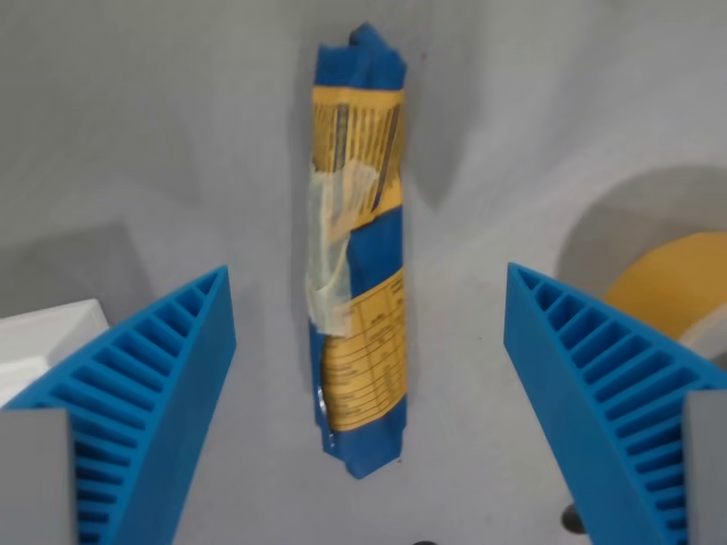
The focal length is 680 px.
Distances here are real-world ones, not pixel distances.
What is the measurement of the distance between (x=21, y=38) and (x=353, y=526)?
0.754ft

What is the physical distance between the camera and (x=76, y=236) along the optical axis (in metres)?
0.252

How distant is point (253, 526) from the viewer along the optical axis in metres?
0.303

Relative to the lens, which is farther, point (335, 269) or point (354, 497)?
point (354, 497)

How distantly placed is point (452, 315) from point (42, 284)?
155 mm

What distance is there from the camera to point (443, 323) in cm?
26.7

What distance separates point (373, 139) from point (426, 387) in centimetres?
11.4

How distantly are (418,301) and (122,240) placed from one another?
112 mm

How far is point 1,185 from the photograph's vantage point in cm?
24.5

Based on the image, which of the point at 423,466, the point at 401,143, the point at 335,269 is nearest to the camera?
the point at 335,269

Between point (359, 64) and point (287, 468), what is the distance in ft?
0.568

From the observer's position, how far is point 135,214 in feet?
0.817

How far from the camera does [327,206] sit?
212mm

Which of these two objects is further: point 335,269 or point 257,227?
point 257,227

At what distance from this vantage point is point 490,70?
23.2 cm

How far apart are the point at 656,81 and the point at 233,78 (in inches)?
5.62

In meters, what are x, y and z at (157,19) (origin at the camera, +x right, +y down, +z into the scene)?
(-0.068, -0.085, 0.225)

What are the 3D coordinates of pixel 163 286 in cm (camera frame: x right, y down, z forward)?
(-7.7, 0.3, 26.0)

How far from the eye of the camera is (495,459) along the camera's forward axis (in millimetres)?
291

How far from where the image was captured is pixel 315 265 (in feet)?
0.738

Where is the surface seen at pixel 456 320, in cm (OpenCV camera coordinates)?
(3.5, 1.6, 26.6)

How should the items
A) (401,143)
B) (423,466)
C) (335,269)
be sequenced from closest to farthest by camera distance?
(335,269)
(401,143)
(423,466)

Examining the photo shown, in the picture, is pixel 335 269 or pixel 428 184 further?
pixel 428 184
